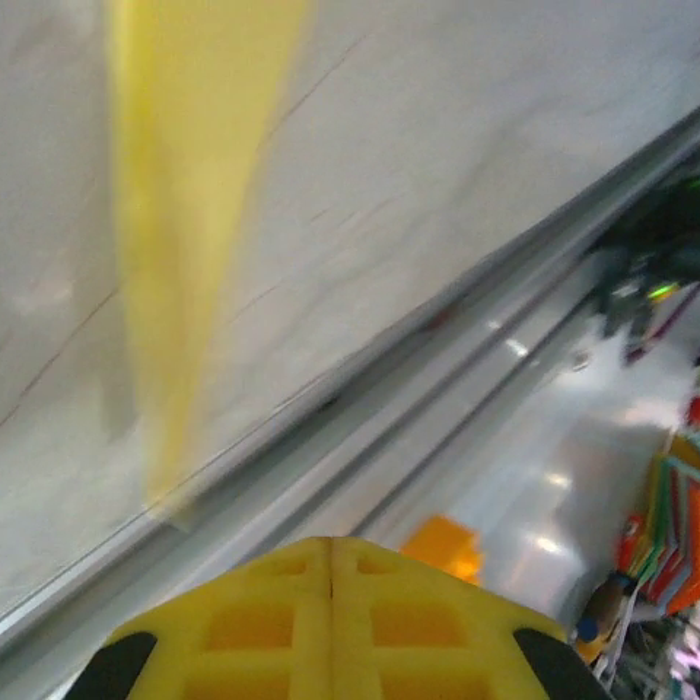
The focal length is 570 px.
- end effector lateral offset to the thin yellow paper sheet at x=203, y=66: 2.4 centimetres to the left
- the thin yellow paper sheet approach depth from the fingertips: 5.3 centimetres
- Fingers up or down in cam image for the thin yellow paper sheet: up
